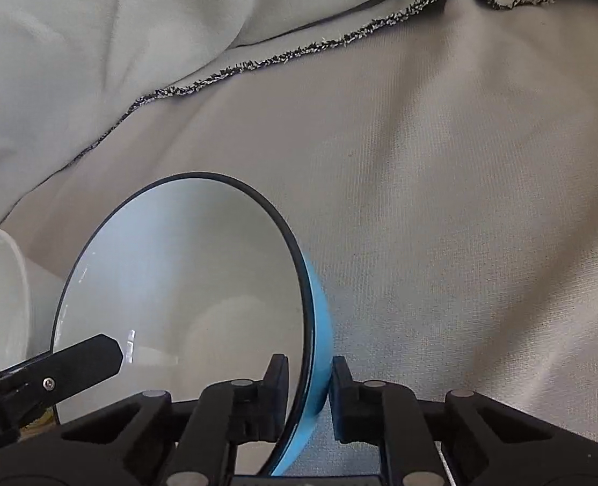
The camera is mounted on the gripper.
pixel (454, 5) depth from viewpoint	23.4 cm
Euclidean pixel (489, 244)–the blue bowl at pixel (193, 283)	13.5 cm
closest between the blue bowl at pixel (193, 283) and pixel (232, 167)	the blue bowl at pixel (193, 283)
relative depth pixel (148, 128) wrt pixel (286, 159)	8.1 cm
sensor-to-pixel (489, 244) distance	17.0 cm
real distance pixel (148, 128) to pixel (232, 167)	12.1 cm
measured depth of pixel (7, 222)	38.6 cm
